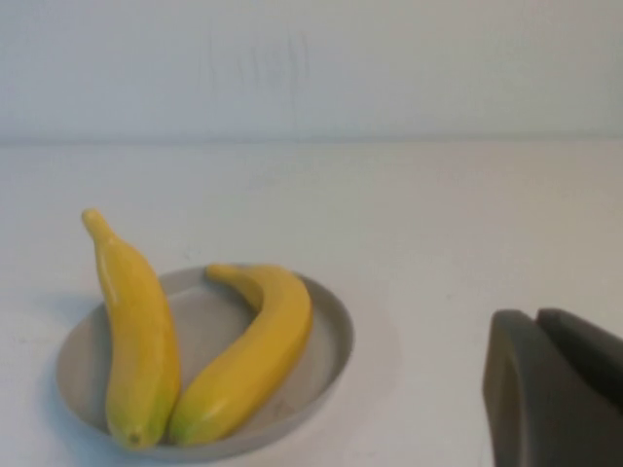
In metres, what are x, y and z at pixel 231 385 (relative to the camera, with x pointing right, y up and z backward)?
(-0.043, -0.077, -0.326)

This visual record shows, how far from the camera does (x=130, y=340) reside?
359 millimetres

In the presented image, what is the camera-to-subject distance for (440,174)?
2.269 feet

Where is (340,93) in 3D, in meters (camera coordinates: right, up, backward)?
(0.037, 0.187, -0.726)

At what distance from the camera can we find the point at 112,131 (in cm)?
75.3

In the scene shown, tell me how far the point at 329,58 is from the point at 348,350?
41.8cm

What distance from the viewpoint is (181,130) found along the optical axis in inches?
29.53

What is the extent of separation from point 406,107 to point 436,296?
1.127 feet

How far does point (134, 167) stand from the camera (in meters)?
0.76

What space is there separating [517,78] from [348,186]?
24.9 cm

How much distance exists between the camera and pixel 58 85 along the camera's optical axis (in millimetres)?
713

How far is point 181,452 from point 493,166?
0.52 m

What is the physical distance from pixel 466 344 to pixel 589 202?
0.28 meters

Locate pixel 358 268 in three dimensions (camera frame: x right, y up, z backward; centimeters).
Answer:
(4.3, -1.9, -51.6)

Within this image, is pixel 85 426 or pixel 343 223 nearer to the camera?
pixel 85 426

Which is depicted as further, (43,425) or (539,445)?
(43,425)

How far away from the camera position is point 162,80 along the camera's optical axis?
70.8 cm

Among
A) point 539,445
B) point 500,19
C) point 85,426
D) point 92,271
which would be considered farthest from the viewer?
point 500,19

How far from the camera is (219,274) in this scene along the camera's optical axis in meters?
0.47

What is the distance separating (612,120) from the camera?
2.463 ft

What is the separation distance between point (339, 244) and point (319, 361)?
174 mm

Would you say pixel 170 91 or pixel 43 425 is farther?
pixel 170 91

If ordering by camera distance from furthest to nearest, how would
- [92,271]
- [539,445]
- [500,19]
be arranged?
[500,19] → [92,271] → [539,445]
